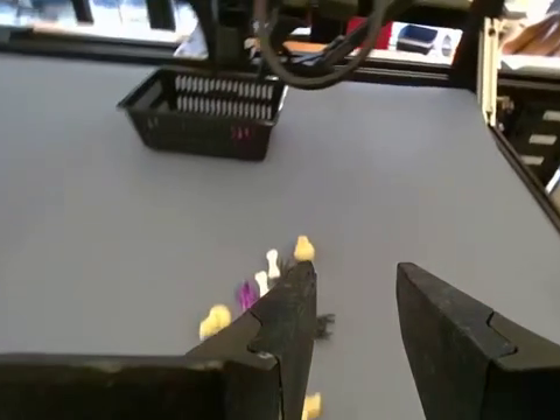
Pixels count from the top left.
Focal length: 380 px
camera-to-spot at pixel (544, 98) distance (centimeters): 55.7
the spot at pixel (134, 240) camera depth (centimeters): 31.2
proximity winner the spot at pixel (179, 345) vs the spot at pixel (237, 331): spot at pixel (237, 331)
